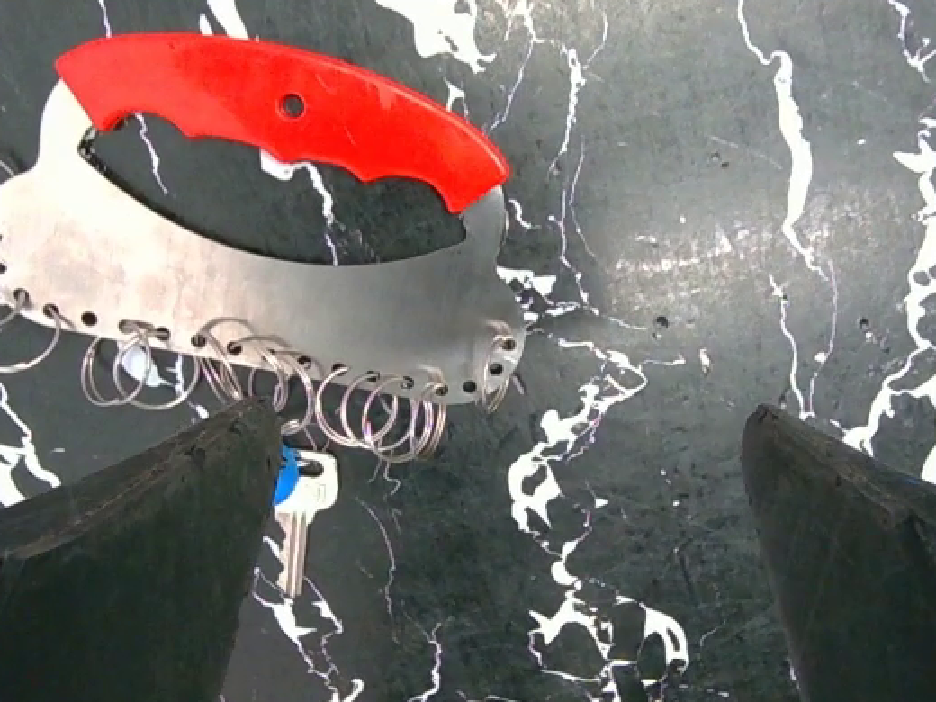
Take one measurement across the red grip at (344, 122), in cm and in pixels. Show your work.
Real size ≈ 11.6 cm
Edge pixels: (62, 56), (505, 161)
Size in pixels = √((505 - 62)² + (161 - 56)²) = 455 px
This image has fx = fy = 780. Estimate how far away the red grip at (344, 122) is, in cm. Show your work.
Depth = focal length × real size / size in pixels = 780 × 11.6 / 455 = 19.9 cm
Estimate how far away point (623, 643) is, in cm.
26.7
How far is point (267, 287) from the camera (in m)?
0.220
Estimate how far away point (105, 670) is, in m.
0.087
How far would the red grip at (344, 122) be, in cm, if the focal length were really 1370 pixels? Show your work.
Depth = focal length × real size / size in pixels = 1370 × 11.6 / 455 = 34.9 cm
